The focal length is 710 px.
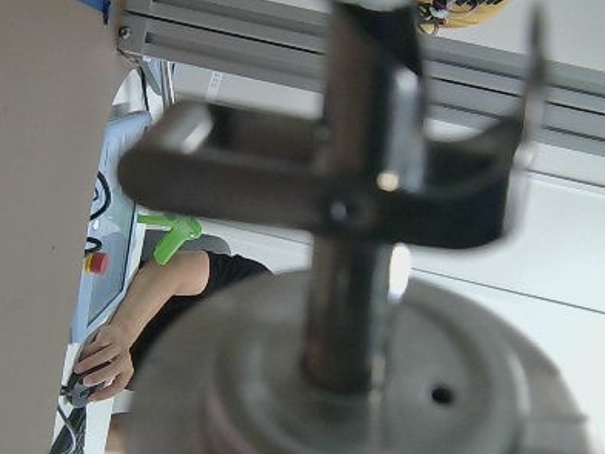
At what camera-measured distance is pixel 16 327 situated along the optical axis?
0.50 metres

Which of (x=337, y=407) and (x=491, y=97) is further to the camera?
(x=491, y=97)

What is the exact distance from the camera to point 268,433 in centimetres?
13.8

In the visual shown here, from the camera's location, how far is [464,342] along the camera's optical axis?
16.0cm

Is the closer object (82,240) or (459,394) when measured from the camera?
(459,394)

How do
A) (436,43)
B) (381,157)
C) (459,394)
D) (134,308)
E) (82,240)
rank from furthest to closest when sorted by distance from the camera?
1. (134,308)
2. (82,240)
3. (436,43)
4. (459,394)
5. (381,157)

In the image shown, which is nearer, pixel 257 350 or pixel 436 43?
pixel 257 350

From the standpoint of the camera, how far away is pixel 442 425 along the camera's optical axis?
5.57 inches

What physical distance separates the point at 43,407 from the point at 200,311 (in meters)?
0.50

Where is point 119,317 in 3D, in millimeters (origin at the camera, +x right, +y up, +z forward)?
(-322, -160, 1230)

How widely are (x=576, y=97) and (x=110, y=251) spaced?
0.65 m

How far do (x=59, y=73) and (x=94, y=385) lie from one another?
0.70m

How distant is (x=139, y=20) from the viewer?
552 millimetres

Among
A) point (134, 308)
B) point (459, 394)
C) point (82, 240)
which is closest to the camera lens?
point (459, 394)

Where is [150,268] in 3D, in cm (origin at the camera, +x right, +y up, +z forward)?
(-29.3, -8.0, 135.2)

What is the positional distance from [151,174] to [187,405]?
0.05m

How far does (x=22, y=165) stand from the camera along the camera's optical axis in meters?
0.44

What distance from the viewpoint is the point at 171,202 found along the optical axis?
0.463ft

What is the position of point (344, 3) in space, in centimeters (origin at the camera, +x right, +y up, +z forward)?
(0.7, 3.8, 12.2)

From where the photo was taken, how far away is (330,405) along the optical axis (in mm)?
144

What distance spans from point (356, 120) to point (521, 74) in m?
0.47

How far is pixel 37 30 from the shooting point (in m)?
0.42

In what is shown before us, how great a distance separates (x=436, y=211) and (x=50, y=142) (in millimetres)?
405
